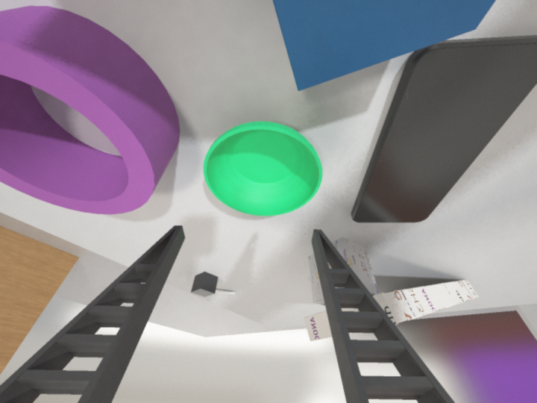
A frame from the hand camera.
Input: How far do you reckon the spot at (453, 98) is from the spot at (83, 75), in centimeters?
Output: ~19cm
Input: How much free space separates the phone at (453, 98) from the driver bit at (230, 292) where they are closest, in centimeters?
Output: ~27cm
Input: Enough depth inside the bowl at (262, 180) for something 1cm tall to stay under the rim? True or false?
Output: true
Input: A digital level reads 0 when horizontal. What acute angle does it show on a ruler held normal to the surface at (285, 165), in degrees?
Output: ~90°
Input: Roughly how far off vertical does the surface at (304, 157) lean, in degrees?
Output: ~45°
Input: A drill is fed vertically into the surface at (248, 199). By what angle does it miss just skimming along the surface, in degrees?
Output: ~31°
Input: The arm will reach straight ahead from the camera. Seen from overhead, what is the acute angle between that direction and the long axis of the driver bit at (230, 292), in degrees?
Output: ~77°
